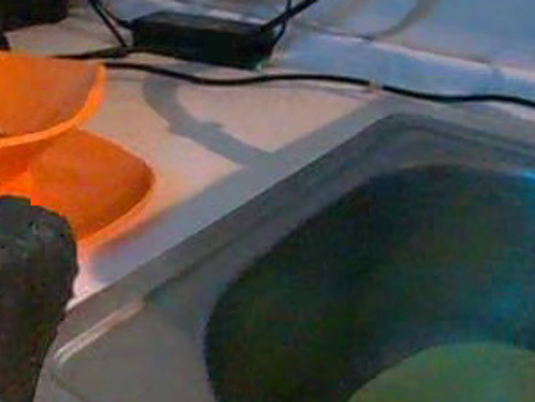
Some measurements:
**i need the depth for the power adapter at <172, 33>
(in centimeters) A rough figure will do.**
66

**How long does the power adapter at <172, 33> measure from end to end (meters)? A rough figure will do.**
0.14

